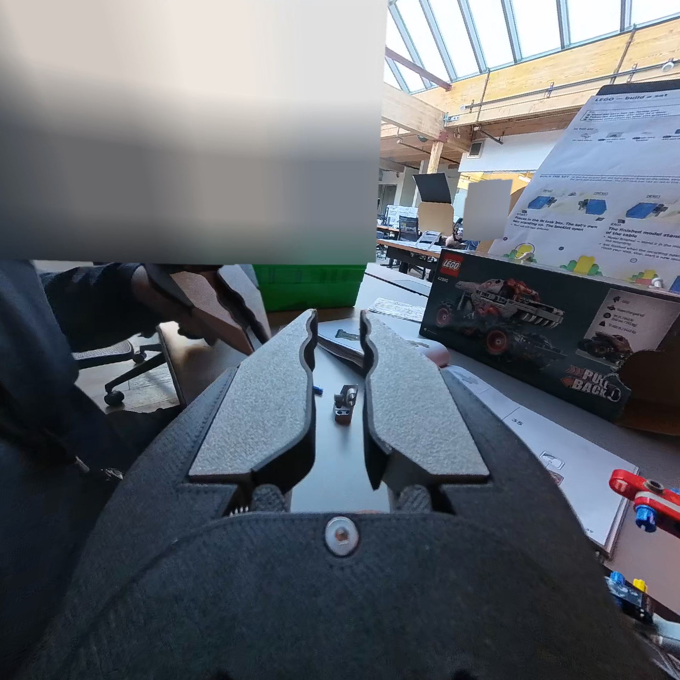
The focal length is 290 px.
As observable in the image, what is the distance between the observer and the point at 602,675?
37mm

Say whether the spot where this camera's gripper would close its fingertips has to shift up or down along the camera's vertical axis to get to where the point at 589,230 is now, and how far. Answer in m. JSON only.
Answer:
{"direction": "up", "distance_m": 0.154}

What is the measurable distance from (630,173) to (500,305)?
1.025 feet

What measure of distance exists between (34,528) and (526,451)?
0.26m

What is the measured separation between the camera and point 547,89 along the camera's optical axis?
4.91m

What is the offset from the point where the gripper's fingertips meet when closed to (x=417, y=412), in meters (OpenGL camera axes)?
(0.022, -0.034, 0.074)

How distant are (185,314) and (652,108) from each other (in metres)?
0.78

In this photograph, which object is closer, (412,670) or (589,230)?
(412,670)

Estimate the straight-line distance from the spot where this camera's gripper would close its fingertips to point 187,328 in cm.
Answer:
23.4

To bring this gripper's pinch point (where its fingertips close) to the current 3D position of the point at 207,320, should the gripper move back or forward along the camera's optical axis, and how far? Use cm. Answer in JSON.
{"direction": "forward", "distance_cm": 9.1}

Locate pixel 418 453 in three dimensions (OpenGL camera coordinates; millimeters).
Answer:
(19, -27, -68)

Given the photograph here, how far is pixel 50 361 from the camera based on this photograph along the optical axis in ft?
0.68

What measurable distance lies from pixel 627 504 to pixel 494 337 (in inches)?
8.57

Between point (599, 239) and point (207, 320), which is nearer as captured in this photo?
point (207, 320)

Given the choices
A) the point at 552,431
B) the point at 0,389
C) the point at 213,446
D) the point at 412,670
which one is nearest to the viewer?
the point at 412,670

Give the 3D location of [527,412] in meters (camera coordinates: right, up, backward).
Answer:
(0.204, -0.078, -0.309)

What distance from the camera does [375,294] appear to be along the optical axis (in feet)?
2.26

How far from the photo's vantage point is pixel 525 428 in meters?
0.28

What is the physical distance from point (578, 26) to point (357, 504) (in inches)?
308.42

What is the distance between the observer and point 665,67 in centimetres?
418.8

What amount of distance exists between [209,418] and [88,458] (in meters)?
0.24

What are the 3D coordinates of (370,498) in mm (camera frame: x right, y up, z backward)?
(20, -107, -192)

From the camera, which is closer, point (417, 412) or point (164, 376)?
point (417, 412)

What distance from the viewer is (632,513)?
0.21 metres

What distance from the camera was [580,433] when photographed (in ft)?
0.95

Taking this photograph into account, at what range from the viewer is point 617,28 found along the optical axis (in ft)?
14.60

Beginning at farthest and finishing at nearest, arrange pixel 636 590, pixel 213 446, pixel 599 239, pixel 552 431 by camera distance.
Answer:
pixel 599 239
pixel 552 431
pixel 636 590
pixel 213 446
